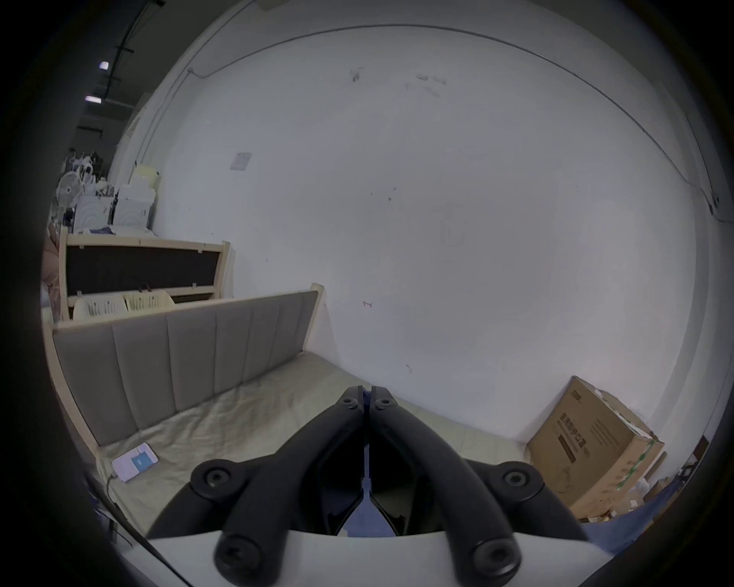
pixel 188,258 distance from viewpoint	1.075 m
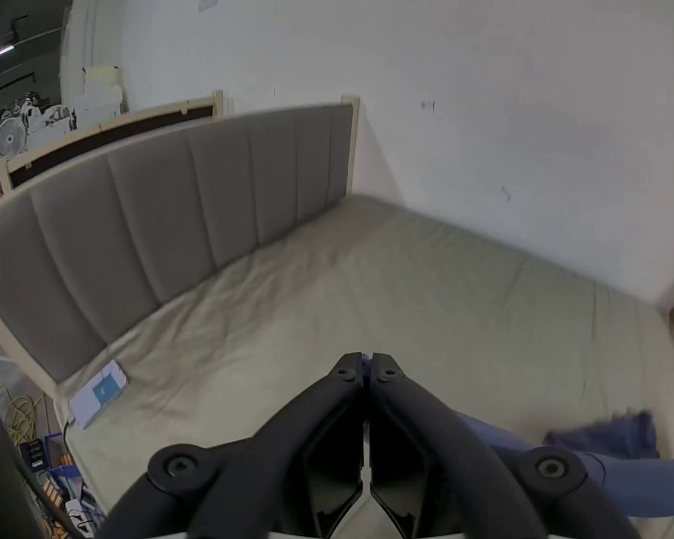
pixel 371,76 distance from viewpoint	0.774 m
